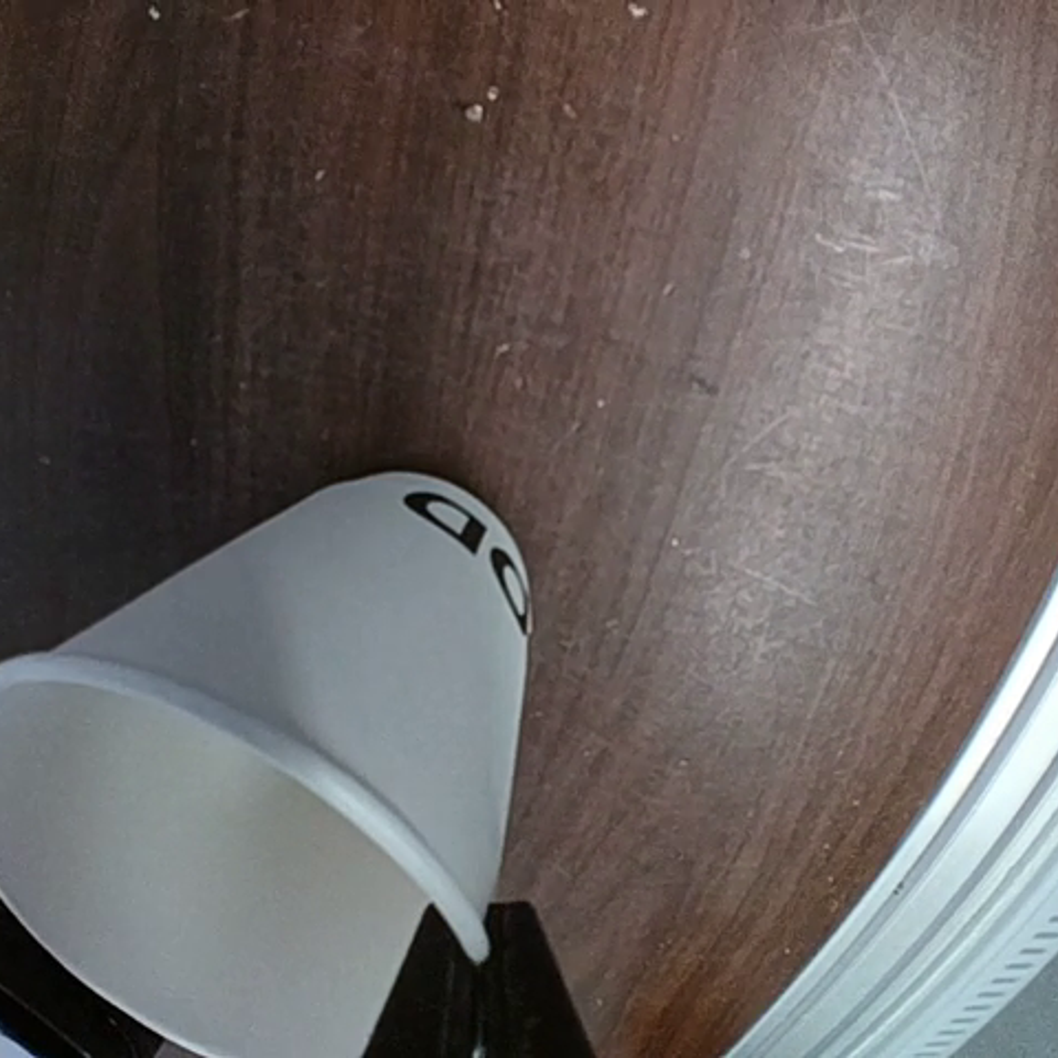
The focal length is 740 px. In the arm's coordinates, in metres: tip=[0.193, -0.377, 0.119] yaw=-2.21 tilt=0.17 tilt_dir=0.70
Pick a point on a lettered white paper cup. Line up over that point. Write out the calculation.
Lettered white paper cup: pixel (223, 794)
Going straight down, the gripper lands at: (548, 597)
Error right in the image ~ -0.058 m
Error up in the image ~ -0.013 m
Image right, in the arm's axes = (cos(yaw), sin(yaw)) = (cos(-2.21), sin(-2.21)) = (-0.597, -0.803)
Image up, in the arm's axes = (-sin(yaw), cos(yaw)) = (0.803, -0.597)
Move = error right * image right + error up * image up = -0.058 * (-0.597, -0.803) + (-0.013) * (0.803, -0.597) = (0.024, 0.054) m
Target = tip + move = (0.193, -0.377) + (0.024, 0.054) = (0.217, -0.323) m
Distance to move = sqrt(0.024**2 + 0.054**2) = 0.059 m
Lined up already (within 0.02 m)? 0.059 >= 0.02, so no
